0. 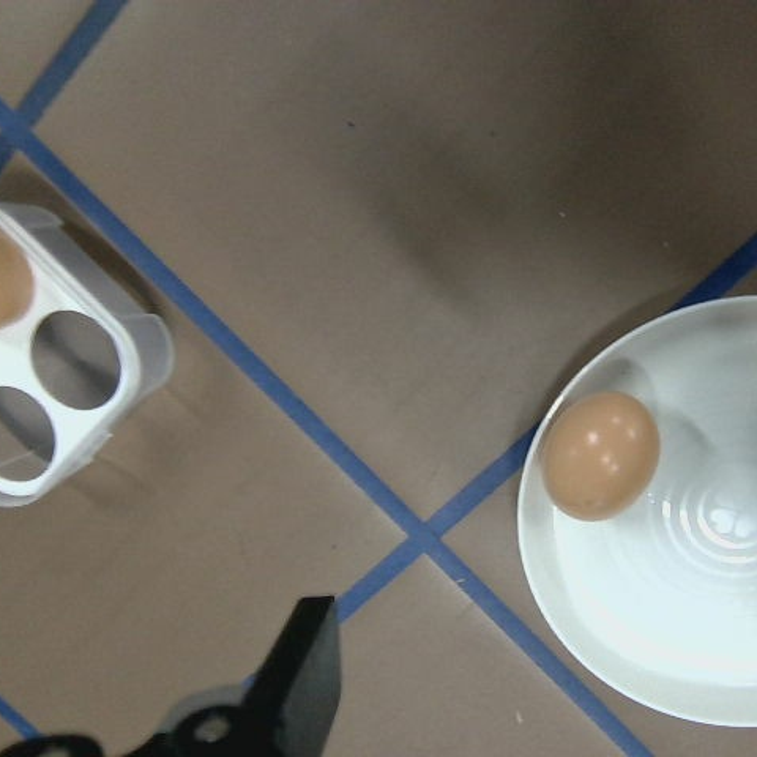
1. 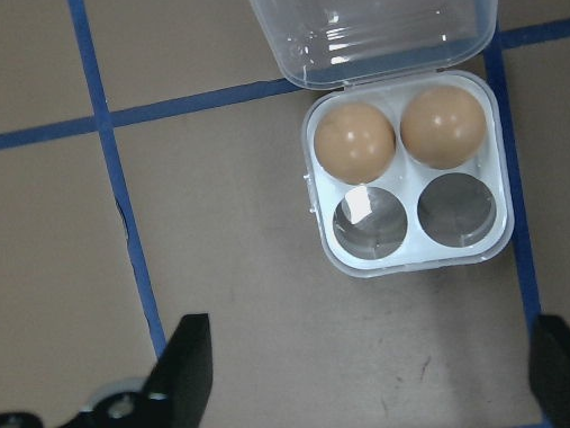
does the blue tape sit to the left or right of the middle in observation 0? left
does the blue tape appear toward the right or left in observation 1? left
